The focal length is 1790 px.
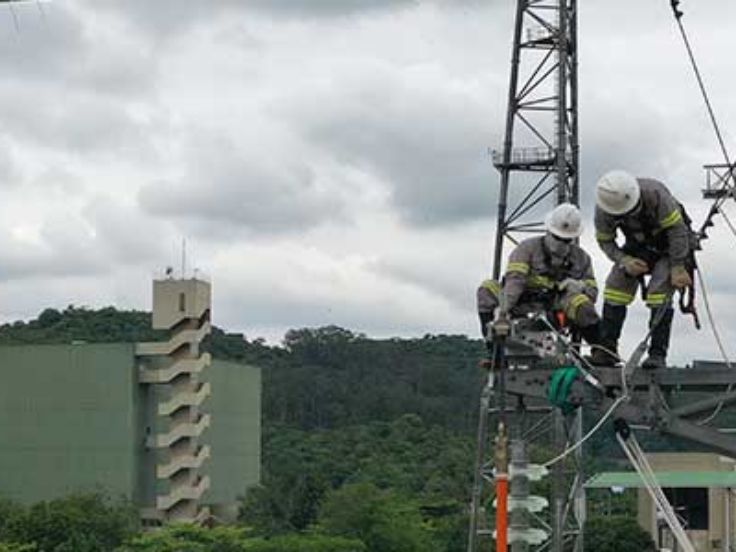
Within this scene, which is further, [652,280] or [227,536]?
[227,536]

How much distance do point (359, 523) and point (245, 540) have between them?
488 centimetres

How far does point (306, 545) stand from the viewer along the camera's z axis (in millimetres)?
68461

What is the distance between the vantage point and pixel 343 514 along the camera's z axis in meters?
76.1

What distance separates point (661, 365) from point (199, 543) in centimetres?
5568

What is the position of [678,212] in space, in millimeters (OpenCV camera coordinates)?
(3089, -633, 17957)

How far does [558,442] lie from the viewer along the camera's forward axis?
23311mm

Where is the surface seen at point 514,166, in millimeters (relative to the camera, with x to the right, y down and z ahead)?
(3640, -2729, 44691)

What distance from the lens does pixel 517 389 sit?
727 inches

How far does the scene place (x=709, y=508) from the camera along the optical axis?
236ft

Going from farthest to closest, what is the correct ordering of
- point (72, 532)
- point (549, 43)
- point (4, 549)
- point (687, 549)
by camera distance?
point (72, 532)
point (4, 549)
point (549, 43)
point (687, 549)

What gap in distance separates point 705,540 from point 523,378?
53980 mm

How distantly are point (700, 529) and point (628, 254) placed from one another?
56.5 metres

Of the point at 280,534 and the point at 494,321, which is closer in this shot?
the point at 494,321

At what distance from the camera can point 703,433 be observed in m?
17.1

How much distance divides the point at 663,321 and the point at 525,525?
2465mm

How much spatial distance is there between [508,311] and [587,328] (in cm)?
85

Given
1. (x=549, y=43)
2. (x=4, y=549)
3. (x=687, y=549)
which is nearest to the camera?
(x=687, y=549)

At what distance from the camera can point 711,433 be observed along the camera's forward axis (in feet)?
56.2

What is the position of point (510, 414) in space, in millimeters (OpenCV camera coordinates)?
(1664, 1623, 20947)

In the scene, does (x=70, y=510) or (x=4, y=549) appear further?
(x=70, y=510)

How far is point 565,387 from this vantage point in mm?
17518

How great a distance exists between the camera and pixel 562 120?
147 feet
